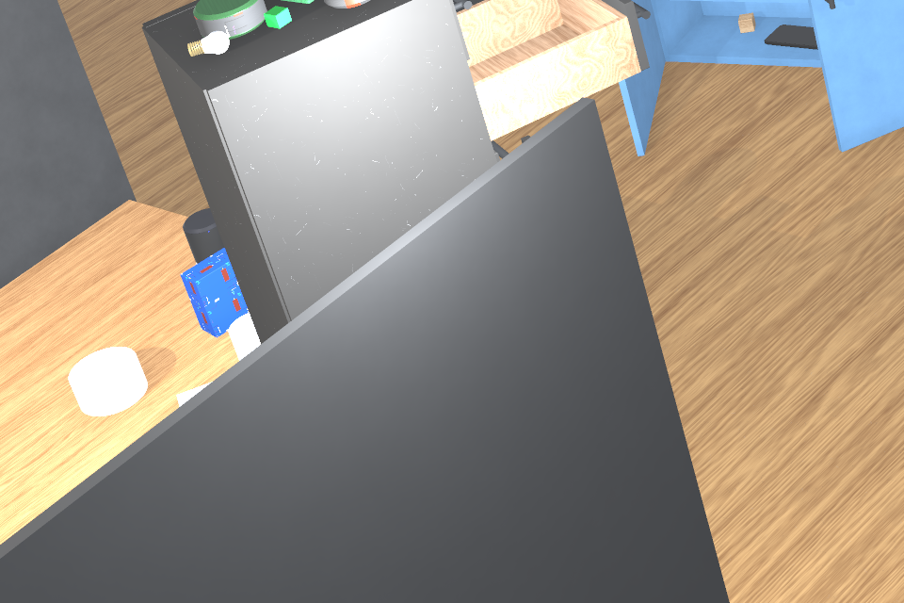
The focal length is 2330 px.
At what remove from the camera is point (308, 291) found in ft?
9.30

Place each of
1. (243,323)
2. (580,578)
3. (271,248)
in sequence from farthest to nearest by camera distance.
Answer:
(243,323) > (580,578) > (271,248)

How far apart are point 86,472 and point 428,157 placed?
0.71 meters

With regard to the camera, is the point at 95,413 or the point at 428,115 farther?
the point at 95,413

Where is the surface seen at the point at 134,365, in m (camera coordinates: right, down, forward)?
(-0.447, 0.089, 3.281)

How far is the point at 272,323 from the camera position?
9.734ft

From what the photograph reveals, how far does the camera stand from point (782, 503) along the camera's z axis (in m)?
3.73

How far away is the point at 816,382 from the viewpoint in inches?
156.55

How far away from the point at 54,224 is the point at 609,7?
1186mm

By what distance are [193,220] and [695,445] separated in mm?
993

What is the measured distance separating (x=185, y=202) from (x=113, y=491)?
276.4cm

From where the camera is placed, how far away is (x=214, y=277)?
334.5cm

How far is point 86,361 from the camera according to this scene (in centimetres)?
332.6

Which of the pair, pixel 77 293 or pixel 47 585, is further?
pixel 77 293

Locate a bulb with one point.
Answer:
(210, 44)

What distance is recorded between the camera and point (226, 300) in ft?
11.05

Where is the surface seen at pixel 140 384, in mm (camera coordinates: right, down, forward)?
(-439, 118, 3294)

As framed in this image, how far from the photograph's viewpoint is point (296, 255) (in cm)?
280.9
